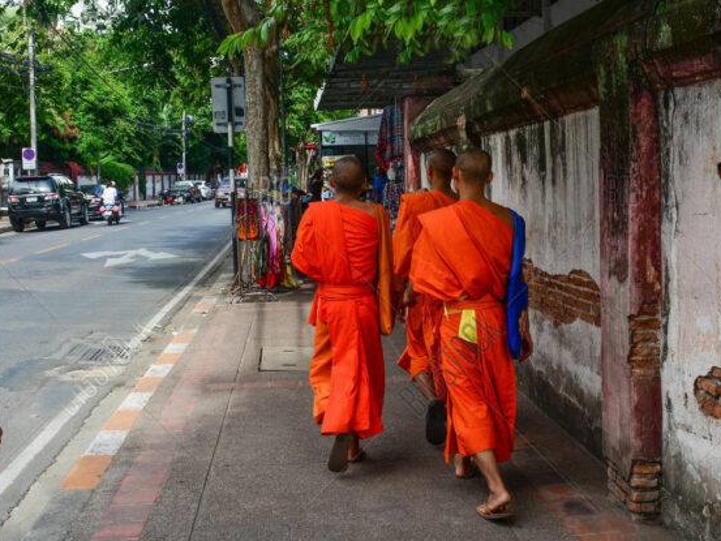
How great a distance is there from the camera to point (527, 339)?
4.68 m

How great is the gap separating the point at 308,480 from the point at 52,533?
137 cm

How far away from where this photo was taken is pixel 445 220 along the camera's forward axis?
4.64 meters

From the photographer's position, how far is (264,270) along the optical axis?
13012 millimetres

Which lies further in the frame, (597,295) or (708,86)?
(597,295)

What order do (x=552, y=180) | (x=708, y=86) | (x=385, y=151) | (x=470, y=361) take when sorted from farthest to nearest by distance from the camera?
(x=385, y=151) → (x=552, y=180) → (x=470, y=361) → (x=708, y=86)

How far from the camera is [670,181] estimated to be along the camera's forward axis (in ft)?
13.1

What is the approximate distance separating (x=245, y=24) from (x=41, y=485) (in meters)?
9.49

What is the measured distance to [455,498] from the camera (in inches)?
184

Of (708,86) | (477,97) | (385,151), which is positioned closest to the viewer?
(708,86)

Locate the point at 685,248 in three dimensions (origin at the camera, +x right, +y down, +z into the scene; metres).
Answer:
(1.39, -0.09, 3.90)

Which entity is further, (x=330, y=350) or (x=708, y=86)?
(x=330, y=350)

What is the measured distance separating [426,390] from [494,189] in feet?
6.96

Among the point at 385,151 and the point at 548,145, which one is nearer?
the point at 548,145

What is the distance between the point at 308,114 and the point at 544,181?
34.4 m

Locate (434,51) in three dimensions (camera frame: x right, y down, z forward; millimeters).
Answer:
(831, -2457, 10194)

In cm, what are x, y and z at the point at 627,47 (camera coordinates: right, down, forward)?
(117, -98, 401)

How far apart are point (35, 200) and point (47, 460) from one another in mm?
25361

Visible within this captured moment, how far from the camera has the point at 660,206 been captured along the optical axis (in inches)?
161

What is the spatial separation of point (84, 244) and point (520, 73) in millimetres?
18026

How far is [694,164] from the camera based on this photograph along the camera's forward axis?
3802 mm

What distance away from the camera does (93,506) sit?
4.56 metres

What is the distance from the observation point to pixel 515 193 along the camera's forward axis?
6644 millimetres
